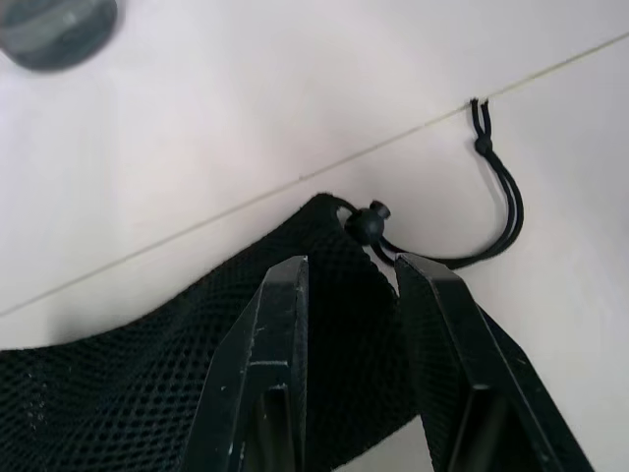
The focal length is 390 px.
Prompt: dist the drawstring pouch located at (147,383) to the spot at (292,179)?
Response: 11.6 centimeters

Prompt: dist the spot at (124,20) to the spot at (590,49)?
Response: 30.4 centimeters

Prompt: dist the spot at (517,88) to the spot at (88,393)?
Response: 22.3 centimeters

Prompt: dist the spot at (386,122) to the spot at (165,449)?
Response: 16.9 centimeters

Prompt: Which is more close to camera, the drawstring pouch located at (147,383) or the spot at (517,88)?
Response: the drawstring pouch located at (147,383)

Prompt: does the camera sit more than 57 centimeters from the spot at (124,20)
(Y/N)
Response: N

Prompt: depth of the spot at (165,449)
Response: 9.8 centimeters

